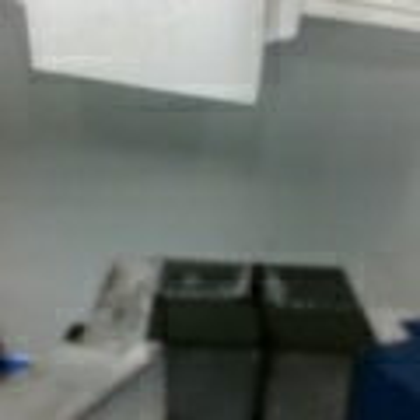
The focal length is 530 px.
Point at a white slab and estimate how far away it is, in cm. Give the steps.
Location: (215, 47)
Edges: (33, 50), (260, 50)
Size in pixels = 260 - 33 = 227 px
True size ~ 4.1 cm
Distance from the camera = focal length * true size / size in pixels = 530 * 4.1 / 227 = 9.6 cm
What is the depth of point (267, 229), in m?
0.149
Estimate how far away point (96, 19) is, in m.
0.094
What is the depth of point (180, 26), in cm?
9.4
